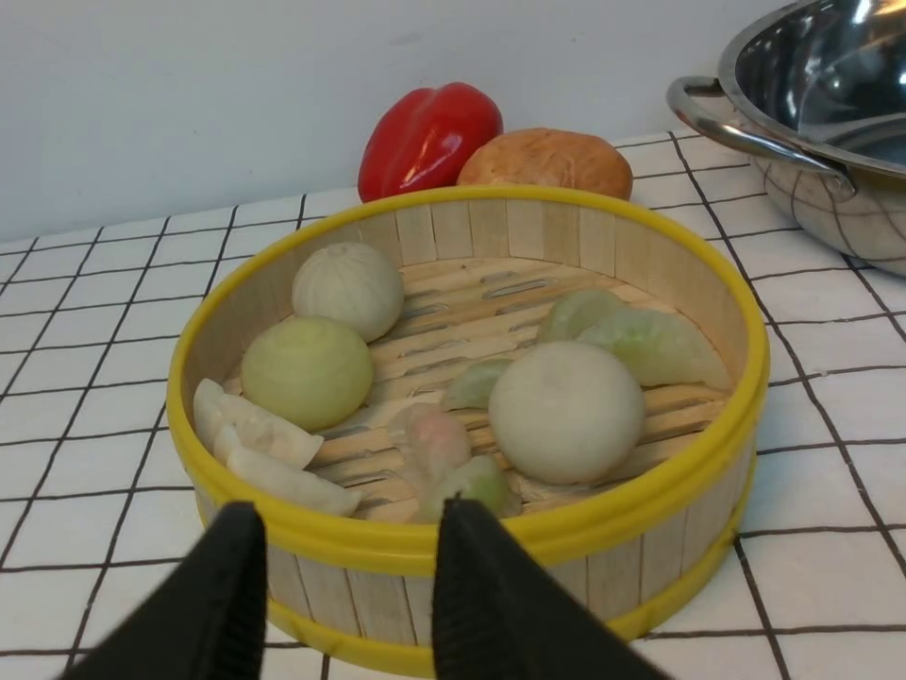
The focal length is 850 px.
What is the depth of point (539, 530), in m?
0.237
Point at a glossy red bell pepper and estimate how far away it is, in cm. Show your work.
Location: (444, 121)
Edges: (364, 150), (502, 123)
Apparent size = √((502 - 364)² + (150 - 123)²) = 141 px
Physical size ≈ 7.9 cm
Distance = focal length × physical size / apparent size = 850 × 7.9 / 141 = 47.6 cm
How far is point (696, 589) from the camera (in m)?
0.277
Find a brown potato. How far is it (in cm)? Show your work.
Location: (544, 157)
Edges: (473, 153), (629, 167)
Apparent size = √((629 - 473)² + (167 - 153)²) = 157 px
Physical size ≈ 8.0 cm
Distance = focal length × physical size / apparent size = 850 × 8.0 / 157 = 43.3 cm
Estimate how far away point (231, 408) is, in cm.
31.6
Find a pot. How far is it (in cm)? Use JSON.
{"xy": [825, 69], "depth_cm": 47.7}
